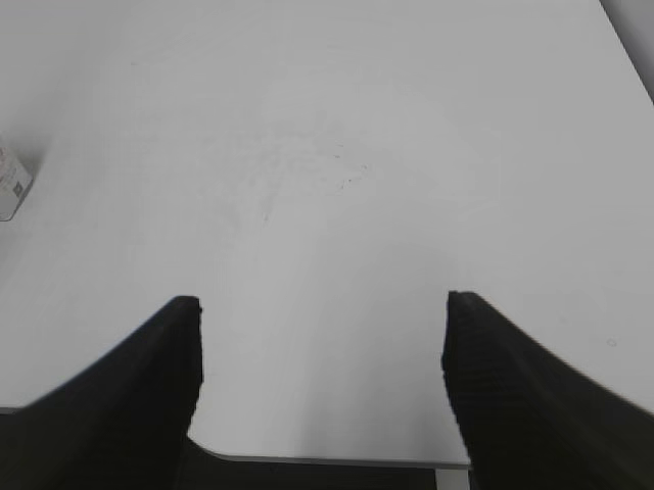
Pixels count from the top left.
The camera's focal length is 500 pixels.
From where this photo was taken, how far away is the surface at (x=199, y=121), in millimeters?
about 505 mm
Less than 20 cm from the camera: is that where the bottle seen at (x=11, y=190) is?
no
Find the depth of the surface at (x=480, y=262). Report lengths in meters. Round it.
about 0.40 m
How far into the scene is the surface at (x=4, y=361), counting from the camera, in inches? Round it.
about 14 in
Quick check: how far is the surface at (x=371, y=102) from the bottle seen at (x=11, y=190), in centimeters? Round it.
about 34 cm
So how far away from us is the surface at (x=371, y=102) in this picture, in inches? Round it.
about 20 in
